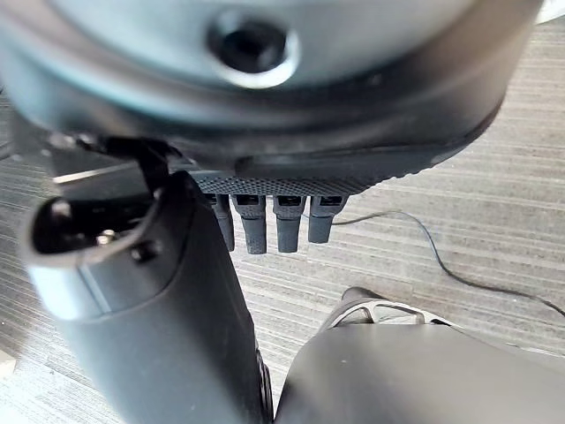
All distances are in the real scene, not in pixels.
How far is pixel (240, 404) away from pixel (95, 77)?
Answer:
7.7 cm
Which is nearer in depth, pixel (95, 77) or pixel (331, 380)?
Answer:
Pixel (95, 77)
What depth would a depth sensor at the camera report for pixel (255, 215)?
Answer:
14.0 cm
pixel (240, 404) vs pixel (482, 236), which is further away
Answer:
Pixel (482, 236)
